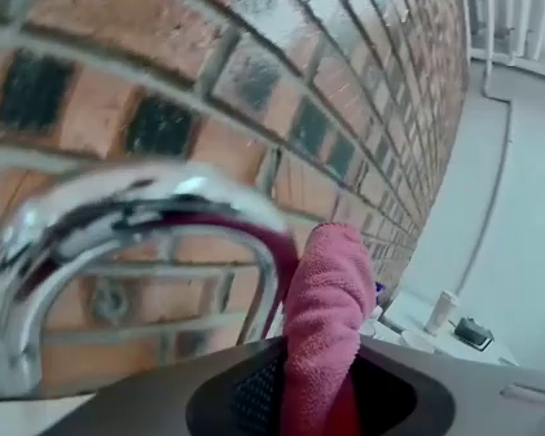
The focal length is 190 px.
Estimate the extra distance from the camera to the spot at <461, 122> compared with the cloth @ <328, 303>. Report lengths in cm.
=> ~86.0 centimetres
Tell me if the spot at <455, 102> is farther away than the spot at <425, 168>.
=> yes
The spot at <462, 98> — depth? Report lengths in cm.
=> ~84.0 centimetres
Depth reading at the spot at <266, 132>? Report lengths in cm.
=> ~15.9 centimetres
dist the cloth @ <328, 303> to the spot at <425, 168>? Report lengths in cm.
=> ~73.5 centimetres
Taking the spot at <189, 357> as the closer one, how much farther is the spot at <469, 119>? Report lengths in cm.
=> ~72.1 centimetres
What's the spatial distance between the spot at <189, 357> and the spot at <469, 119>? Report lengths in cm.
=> ~183.7 centimetres
